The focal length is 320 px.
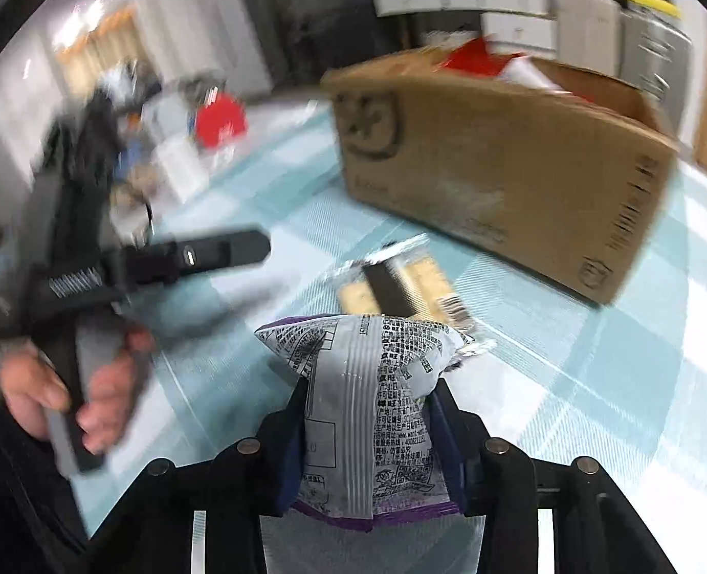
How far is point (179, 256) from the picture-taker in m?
0.130

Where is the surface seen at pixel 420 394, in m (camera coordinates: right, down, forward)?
(0.023, 0.037, 0.102)

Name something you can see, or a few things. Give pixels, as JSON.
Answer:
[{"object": "clear-wrapped cracker pack", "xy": [403, 284]}]

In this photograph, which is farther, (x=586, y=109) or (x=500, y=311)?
(x=500, y=311)

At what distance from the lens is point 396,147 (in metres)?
0.179

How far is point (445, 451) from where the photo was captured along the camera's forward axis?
79mm

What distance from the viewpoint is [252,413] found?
165mm

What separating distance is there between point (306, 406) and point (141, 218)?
80.6 cm

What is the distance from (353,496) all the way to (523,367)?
0.366 feet

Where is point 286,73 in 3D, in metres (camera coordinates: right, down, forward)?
(-0.738, -2.298, 2.755)

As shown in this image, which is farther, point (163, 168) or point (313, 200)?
point (163, 168)

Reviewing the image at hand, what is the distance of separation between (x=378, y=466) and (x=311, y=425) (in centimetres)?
2.6

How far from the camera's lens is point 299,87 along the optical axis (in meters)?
2.822

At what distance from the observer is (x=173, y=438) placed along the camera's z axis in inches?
6.44

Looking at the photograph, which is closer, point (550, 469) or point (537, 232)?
point (550, 469)

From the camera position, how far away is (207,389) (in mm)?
183

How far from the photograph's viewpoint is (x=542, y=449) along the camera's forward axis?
116mm

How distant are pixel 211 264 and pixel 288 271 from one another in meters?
0.094
